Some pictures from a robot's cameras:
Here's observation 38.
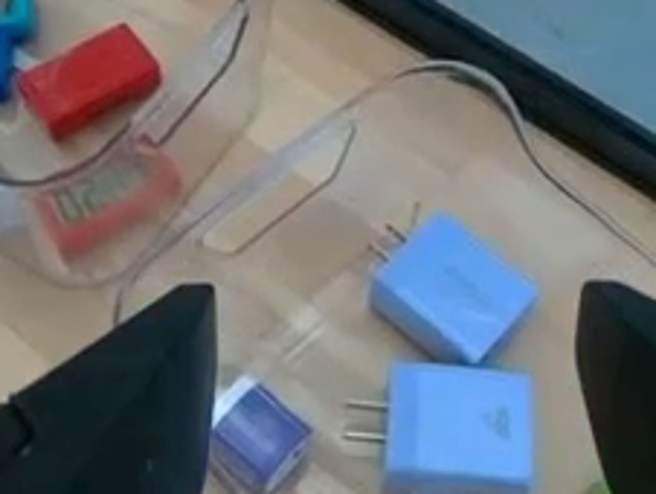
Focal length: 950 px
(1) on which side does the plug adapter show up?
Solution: Right.
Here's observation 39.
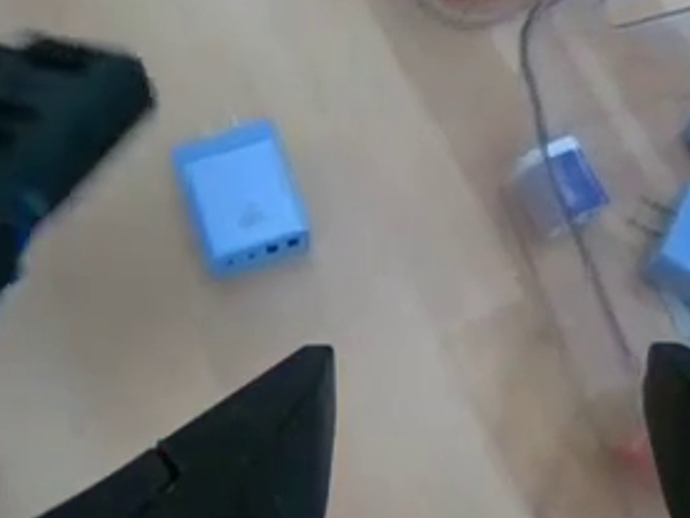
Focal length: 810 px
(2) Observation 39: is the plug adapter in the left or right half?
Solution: Left.
